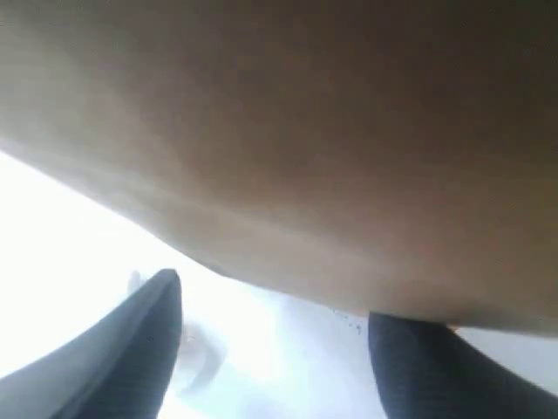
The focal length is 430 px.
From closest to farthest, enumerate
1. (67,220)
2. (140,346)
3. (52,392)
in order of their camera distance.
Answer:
(52,392) → (140,346) → (67,220)

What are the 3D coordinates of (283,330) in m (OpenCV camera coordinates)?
(0.002, 0.053, 0.164)

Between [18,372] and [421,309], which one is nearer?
[18,372]

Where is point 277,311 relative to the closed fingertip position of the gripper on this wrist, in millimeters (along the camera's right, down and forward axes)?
(1, 14, 47)

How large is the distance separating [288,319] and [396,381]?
7.4 centimetres

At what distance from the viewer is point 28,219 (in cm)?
18.6

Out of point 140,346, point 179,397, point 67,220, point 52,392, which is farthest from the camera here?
point 67,220

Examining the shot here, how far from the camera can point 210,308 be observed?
16.9 cm

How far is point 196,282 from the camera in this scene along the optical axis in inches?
6.79

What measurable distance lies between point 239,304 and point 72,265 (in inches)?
2.80

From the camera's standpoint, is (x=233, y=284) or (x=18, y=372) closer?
(x=18, y=372)

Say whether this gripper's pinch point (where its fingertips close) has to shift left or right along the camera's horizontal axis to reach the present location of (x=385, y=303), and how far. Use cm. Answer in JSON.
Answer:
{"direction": "right", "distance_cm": 2.4}

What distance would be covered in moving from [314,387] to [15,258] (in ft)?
0.433

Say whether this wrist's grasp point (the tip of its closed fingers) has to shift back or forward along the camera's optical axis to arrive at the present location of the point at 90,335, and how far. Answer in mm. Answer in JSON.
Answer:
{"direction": "back", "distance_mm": 40}

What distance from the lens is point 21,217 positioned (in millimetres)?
187

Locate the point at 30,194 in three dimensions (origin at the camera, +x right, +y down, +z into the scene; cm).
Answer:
(-10.9, 0.1, 19.0)

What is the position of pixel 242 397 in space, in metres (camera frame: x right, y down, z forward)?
(-0.013, 0.075, 0.157)

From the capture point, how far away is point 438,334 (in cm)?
8.8

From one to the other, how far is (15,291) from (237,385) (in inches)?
3.87

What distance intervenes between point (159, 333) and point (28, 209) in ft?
0.410

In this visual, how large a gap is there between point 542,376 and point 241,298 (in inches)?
4.41

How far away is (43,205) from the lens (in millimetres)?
188

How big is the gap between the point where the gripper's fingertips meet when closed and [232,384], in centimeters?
5.7

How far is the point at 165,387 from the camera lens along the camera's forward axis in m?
0.106

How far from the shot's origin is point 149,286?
0.102 m

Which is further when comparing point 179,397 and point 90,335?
point 179,397

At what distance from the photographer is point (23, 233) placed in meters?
0.184
